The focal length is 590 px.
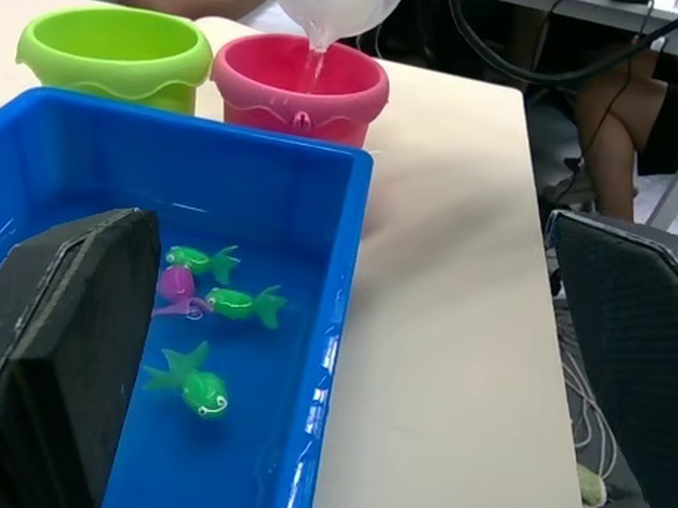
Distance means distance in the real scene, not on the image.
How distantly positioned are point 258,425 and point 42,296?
0.621 feet

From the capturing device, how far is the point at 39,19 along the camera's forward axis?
1.163 feet

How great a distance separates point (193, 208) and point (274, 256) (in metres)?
0.054

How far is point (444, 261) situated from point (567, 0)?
3.069 ft

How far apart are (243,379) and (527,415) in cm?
14.5

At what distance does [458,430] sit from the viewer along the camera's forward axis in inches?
11.00

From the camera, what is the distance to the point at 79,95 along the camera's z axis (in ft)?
1.029

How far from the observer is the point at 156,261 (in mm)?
98

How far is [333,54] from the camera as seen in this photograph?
423mm

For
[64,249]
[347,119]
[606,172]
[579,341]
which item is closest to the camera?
[64,249]

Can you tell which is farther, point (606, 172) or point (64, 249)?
point (606, 172)

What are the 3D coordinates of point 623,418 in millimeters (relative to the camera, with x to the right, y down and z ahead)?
(39, 22, 80)

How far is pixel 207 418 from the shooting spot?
0.236m

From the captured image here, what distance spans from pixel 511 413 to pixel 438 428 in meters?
0.043

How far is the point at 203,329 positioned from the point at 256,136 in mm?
104

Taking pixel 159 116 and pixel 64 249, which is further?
pixel 159 116

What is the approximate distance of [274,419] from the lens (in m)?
0.243

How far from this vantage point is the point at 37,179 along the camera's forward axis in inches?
12.37

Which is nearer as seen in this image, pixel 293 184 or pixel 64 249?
pixel 64 249

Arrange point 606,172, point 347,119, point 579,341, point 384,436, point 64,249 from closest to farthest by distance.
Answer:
point 64,249
point 579,341
point 384,436
point 347,119
point 606,172

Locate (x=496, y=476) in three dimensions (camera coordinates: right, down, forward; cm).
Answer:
(7.1, 10.0, 26.4)

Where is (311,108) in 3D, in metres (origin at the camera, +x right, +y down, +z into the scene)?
(-0.016, -0.083, 0.333)

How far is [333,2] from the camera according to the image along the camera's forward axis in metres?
0.379
